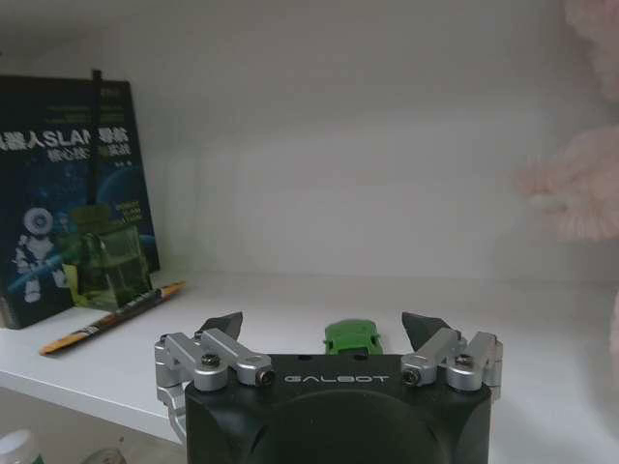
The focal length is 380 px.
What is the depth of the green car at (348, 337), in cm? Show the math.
True size ≈ 3.7 cm
Edge pixels: (324, 337), (380, 337)
Apparent size = 380 - 324 = 56 px
Distance from the camera = focal length × true size / apparent size = 380 × 3.7 / 56 = 25.1 cm
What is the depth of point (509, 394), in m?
0.213
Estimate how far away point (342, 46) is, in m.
0.355
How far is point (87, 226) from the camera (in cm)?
40.6
